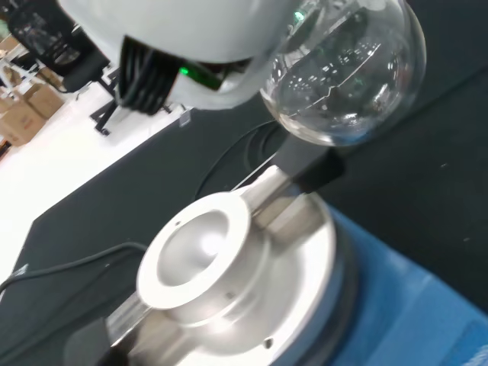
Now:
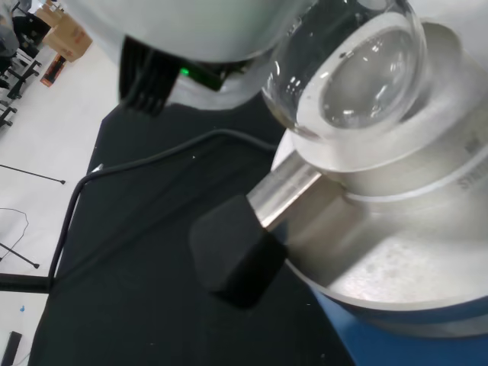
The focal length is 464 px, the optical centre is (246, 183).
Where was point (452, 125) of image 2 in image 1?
[216, 284]
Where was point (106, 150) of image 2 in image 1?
[33, 251]
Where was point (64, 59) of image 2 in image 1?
[10, 144]
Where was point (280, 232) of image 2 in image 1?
[127, 347]
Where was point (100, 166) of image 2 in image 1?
[25, 267]
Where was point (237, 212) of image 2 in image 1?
[99, 331]
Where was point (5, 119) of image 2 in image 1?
out of view
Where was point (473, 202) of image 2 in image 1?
[235, 329]
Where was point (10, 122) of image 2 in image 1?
out of view
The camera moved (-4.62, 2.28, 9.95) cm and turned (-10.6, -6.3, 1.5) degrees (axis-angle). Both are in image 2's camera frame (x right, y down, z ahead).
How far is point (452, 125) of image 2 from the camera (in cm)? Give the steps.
Same point in image 1: (216, 284)
Lens distortion: small
With the camera's turn undone = (216, 284) rotated by (10.6, 6.3, -1.5) degrees = (269, 197)
Disparity in x = 269 - 452 = -183 px
Pixels from centre = 269 - 246 = 23 px
Depth = (focal length * move right - pixels from centre * move ahead) / disparity = (464 * (-4.62) - 23 * 9.95) / (-183) = (-2143.68 - 228.85) / (-183) = -2372.53 / (-183) = 13.0 cm
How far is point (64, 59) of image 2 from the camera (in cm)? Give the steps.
Same point in image 1: (10, 144)
Lens distortion: small
With the camera's turn undone = (10, 144) rotated by (10.6, 6.3, -1.5) degrees = (63, 65)
Disparity in y = 65 - 59 = 6 px, too small to triangulate
Depth ~ 484.4 cm
